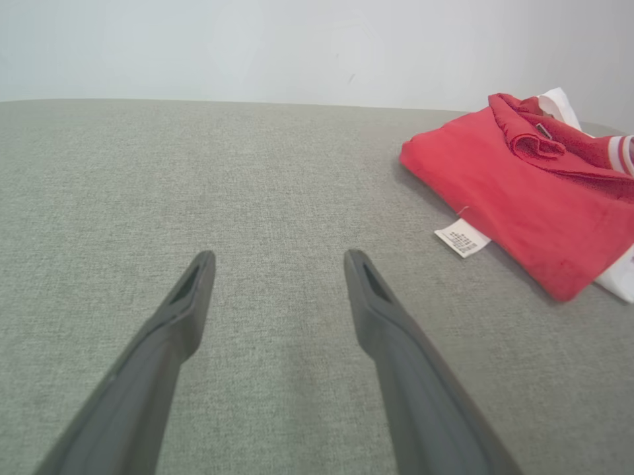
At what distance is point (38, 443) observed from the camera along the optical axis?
0.11 metres

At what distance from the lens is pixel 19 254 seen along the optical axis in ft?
0.54

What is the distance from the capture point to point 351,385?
6.13 inches

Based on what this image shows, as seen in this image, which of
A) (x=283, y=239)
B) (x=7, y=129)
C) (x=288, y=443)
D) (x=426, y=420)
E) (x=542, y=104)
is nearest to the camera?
(x=426, y=420)

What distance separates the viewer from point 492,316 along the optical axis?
19.8 cm

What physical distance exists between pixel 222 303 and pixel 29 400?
96 mm

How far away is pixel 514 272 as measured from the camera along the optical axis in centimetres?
22.6

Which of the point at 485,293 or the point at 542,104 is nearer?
the point at 485,293

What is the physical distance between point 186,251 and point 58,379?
9.1 cm

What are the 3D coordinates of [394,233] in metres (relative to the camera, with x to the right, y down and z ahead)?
(0.053, -0.003, 0.232)

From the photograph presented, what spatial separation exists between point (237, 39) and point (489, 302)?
21.24 inches

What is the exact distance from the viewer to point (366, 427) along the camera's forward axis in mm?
145

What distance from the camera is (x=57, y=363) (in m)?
0.13

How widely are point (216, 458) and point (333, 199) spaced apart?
0.590ft

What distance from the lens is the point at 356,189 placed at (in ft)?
0.86

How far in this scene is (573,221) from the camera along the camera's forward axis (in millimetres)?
248

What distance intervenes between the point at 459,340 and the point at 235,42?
0.56 m

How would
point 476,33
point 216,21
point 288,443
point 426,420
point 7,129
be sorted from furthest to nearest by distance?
point 476,33
point 216,21
point 7,129
point 288,443
point 426,420

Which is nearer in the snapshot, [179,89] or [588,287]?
[588,287]

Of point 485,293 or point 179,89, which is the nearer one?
point 485,293

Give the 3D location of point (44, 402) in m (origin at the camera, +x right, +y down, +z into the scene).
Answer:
(-0.119, 0.072, 0.121)

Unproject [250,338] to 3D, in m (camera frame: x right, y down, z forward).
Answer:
(-0.034, 0.052, 0.160)

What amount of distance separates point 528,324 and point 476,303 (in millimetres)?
30
